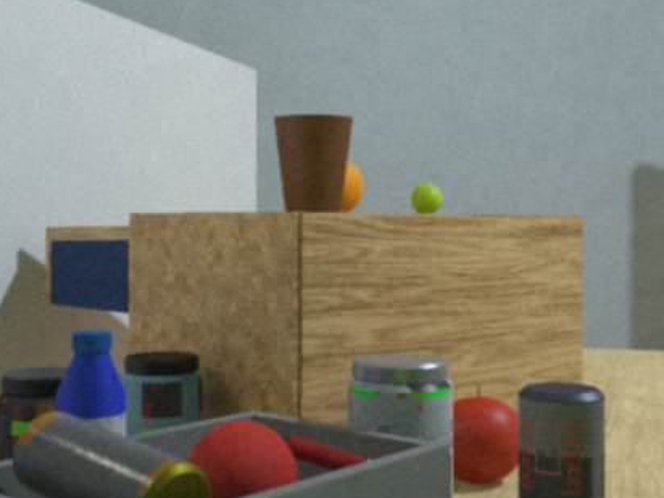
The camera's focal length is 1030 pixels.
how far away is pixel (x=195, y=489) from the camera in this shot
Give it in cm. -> 59.9 cm.
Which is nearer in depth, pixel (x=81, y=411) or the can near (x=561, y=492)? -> The can near (x=561, y=492).
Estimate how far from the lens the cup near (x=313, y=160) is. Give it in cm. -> 108.3 cm.
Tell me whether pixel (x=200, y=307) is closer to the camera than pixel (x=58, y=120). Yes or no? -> Yes.
